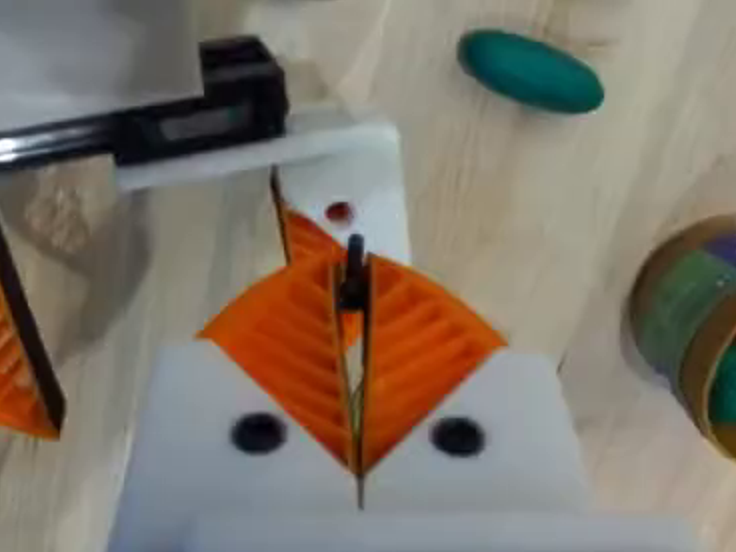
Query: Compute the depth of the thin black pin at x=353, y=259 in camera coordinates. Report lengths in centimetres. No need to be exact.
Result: about 19 cm
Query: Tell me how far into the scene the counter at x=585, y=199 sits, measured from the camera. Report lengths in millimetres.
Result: about 464 mm
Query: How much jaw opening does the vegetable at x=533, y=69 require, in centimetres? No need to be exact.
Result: about 3 cm
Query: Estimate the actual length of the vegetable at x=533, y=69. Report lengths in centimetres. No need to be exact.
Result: about 9 cm
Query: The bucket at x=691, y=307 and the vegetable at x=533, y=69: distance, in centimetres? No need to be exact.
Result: about 17 cm
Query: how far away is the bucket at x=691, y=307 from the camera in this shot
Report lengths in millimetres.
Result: about 435 mm
